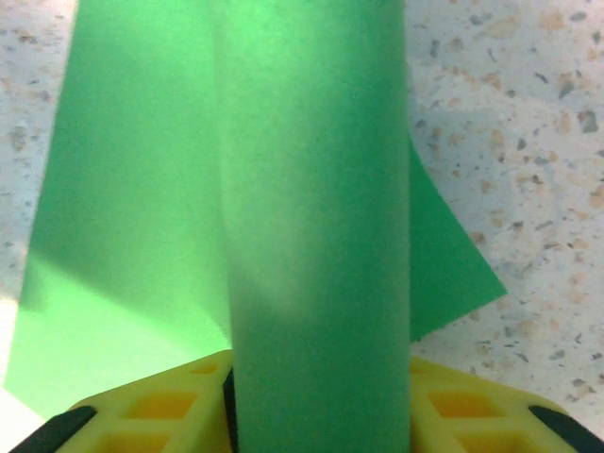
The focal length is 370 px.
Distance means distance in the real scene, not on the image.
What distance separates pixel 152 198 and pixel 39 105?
0.180 feet

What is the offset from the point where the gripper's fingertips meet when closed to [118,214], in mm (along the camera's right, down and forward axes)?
(-59, -40, 22)

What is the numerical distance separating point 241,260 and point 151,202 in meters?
0.07

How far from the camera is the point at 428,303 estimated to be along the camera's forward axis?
9.0 cm

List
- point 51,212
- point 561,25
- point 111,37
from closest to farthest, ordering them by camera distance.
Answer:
point 561,25
point 111,37
point 51,212

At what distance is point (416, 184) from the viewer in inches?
3.42

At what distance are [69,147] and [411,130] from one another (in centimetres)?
10.5

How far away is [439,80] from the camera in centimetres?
8.4

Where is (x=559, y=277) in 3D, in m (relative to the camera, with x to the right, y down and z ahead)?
(0.058, 0.011, 0.083)

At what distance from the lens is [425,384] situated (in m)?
0.07

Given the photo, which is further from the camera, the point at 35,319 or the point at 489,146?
the point at 35,319

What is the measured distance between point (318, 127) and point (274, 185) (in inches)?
0.39

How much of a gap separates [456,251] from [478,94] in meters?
0.04

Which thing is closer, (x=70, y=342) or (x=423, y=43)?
(x=423, y=43)

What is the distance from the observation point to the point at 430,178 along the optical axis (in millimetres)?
88

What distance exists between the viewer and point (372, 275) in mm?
52

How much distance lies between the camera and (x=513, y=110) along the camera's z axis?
80 mm

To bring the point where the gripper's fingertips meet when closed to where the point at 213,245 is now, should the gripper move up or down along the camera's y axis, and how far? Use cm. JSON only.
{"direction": "up", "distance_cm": 3.0}

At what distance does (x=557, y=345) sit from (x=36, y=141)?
166mm

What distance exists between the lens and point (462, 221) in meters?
0.09

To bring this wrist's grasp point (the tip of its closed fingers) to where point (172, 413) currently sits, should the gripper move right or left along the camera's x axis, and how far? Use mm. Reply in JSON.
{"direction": "left", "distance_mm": 27}

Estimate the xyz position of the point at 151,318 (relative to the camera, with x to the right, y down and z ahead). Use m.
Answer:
(-0.049, 0.028, 0.119)

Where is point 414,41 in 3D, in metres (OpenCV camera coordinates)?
(0.025, -0.043, 0.084)

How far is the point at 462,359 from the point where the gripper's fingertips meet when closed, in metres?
0.04

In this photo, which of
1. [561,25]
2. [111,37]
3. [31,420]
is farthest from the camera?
[31,420]

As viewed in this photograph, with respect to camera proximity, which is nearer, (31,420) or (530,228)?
(530,228)

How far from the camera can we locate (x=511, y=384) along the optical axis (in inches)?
3.58
